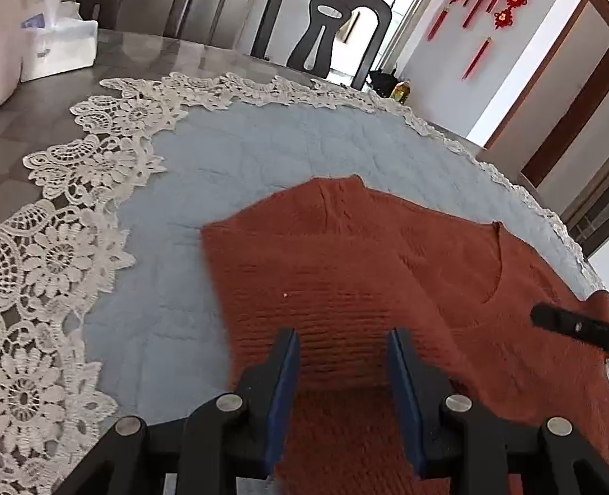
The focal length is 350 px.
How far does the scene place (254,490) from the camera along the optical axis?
117 mm

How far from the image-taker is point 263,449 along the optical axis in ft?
0.22

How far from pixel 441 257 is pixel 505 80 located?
235.4 centimetres

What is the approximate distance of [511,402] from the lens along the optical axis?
7.12 inches

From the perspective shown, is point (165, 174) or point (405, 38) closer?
point (165, 174)

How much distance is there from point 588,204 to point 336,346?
125.61 inches

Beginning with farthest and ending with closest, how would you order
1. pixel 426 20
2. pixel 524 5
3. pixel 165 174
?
pixel 426 20, pixel 524 5, pixel 165 174

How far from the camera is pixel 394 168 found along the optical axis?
14.05 inches

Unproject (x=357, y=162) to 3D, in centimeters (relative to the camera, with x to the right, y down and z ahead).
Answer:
(5.2, -8.5, 33.3)

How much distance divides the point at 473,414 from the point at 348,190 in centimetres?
21.7

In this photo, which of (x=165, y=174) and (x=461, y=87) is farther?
(x=461, y=87)

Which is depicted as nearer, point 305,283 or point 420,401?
point 420,401

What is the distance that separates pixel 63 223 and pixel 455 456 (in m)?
0.22

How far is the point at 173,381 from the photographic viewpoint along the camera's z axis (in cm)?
13.9

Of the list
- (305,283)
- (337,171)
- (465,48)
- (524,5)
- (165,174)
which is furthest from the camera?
(465,48)

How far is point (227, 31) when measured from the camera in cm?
85.0

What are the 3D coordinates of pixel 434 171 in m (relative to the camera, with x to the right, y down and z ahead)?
(0.160, -0.095, 0.400)

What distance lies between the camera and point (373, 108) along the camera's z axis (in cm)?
48.5

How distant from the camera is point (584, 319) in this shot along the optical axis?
0.559 ft

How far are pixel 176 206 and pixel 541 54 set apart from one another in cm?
261.9

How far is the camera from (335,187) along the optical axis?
0.26 m

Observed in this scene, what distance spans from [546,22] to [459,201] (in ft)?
7.64

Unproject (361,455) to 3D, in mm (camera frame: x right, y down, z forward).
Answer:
(23, 92, 131)
